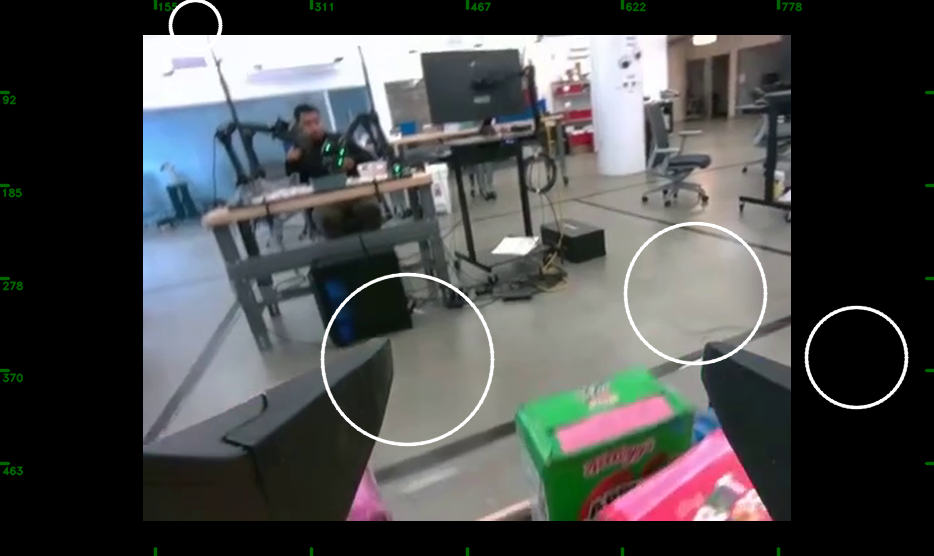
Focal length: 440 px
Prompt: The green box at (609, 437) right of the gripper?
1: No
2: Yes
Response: 2

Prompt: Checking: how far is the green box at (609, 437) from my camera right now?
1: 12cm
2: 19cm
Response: 2

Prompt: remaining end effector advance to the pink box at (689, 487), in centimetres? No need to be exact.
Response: 2cm

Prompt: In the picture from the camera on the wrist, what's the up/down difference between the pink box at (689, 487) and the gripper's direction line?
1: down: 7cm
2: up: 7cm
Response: 1

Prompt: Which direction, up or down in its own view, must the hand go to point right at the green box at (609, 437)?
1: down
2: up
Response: 1

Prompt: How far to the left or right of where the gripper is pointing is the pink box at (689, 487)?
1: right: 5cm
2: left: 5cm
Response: 1

